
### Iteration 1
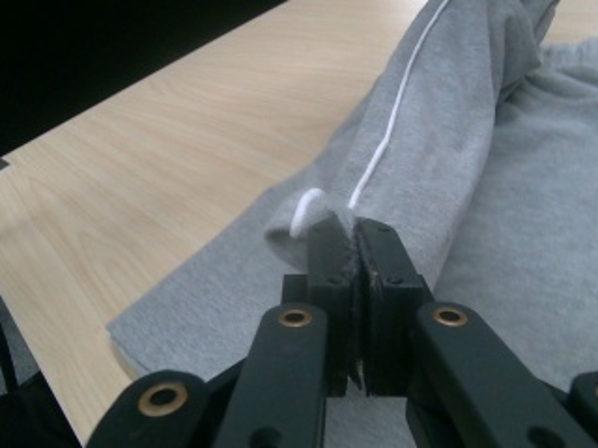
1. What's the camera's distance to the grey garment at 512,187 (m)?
0.247 metres.
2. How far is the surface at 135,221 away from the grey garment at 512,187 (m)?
0.267 metres.
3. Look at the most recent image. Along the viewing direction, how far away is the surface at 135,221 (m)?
0.315 metres.

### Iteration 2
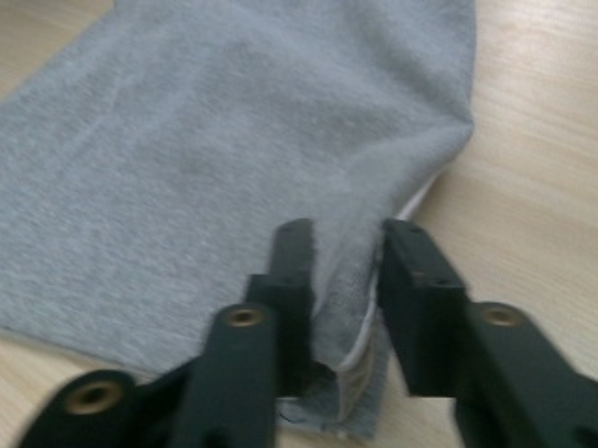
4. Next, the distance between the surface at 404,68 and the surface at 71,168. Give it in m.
0.164 metres.
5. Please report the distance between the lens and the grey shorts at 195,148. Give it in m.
0.184 metres.
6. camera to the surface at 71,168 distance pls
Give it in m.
0.196 metres.
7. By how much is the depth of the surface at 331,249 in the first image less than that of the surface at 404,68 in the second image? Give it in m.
0.085 metres.
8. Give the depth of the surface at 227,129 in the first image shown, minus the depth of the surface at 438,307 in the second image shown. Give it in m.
0.314 metres.
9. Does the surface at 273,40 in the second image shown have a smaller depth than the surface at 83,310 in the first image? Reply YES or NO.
YES.
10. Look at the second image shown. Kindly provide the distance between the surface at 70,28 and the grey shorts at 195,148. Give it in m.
0.156 metres.
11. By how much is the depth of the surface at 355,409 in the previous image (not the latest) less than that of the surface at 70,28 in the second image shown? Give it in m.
0.086 metres.
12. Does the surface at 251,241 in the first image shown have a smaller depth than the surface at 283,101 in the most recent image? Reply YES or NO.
NO.
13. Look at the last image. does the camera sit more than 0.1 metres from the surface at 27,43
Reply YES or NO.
YES.
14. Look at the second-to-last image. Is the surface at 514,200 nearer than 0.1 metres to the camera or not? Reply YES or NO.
NO.
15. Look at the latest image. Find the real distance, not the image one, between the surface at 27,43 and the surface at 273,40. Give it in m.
0.169 metres.
